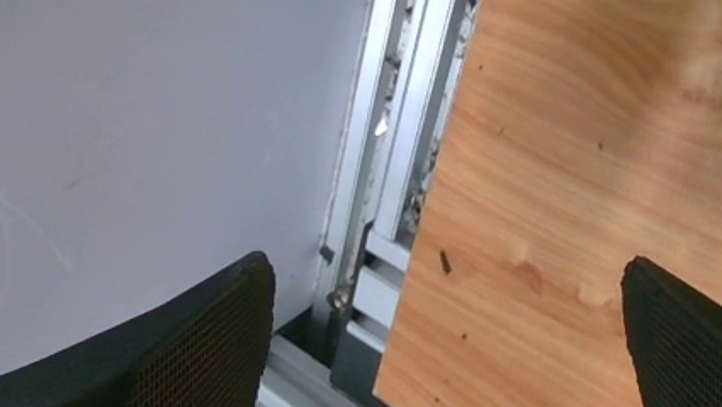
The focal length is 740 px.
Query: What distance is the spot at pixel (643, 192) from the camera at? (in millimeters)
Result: 191
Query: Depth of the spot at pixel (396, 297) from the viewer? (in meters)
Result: 0.289
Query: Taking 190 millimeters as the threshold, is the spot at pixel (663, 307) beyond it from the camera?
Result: no
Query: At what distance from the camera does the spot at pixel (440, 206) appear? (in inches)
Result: 9.3
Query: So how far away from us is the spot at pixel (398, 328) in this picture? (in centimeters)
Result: 26.8
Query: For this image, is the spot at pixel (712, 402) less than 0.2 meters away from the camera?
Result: yes
